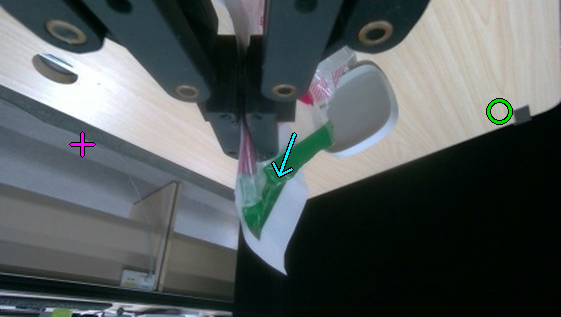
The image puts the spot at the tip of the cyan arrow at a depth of thirteen centimetres.
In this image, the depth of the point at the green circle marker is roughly forty-six centimetres.
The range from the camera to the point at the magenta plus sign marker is one hundred sixty-seven centimetres.
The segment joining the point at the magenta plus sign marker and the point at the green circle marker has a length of one hundred ninety-four centimetres.
